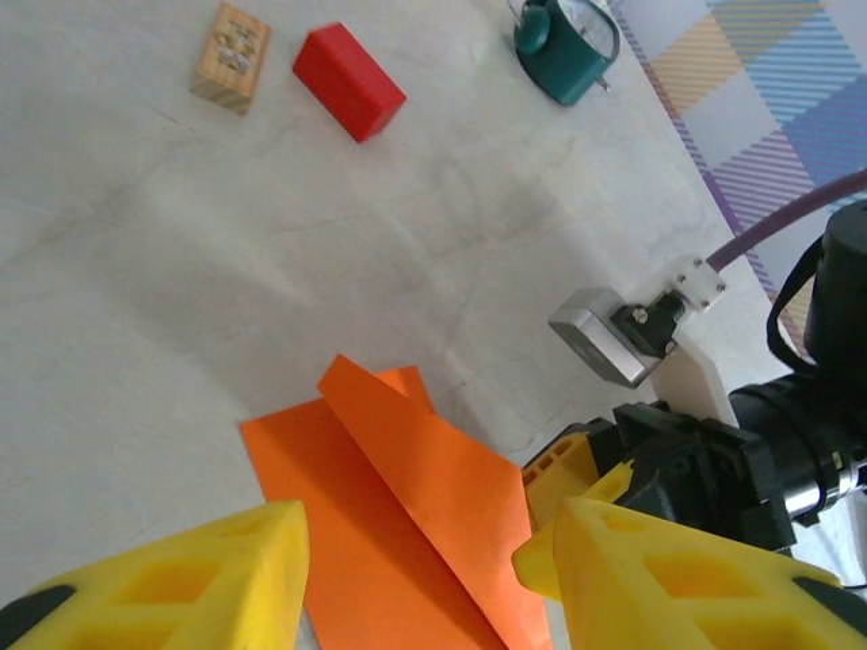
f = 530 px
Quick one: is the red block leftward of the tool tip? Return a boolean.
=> True
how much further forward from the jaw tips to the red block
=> 10.4 inches.
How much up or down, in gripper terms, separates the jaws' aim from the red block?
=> Up: 2.9 inches.
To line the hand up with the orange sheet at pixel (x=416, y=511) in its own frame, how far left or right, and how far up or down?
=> Left: 0.2 inches, down: 3.7 inches.
